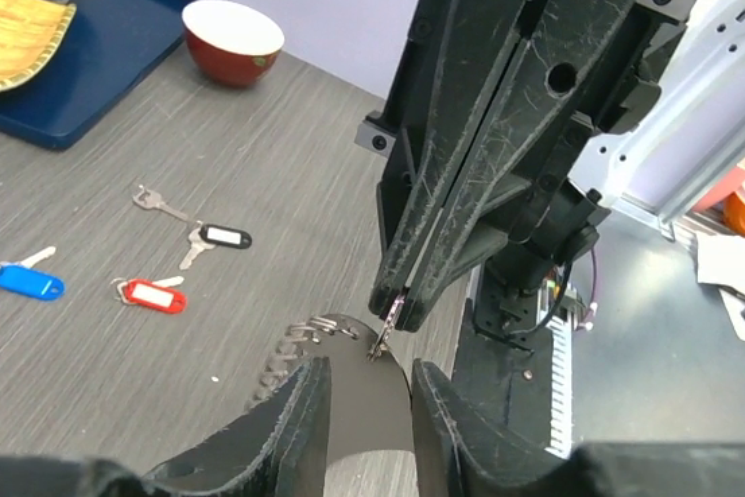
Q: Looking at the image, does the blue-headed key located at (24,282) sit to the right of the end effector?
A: no
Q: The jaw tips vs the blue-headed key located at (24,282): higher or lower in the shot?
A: The jaw tips are lower in the shot.
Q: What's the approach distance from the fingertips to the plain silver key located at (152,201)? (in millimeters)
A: I'd say 311 mm.
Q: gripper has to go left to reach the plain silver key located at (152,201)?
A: yes
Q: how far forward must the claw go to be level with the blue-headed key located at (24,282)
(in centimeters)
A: I'd say 18.9 cm.
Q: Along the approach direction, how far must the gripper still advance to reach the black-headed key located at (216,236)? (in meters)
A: Around 0.284 m to go.
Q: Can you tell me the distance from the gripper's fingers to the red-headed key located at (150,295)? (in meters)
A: It's 0.341 m.
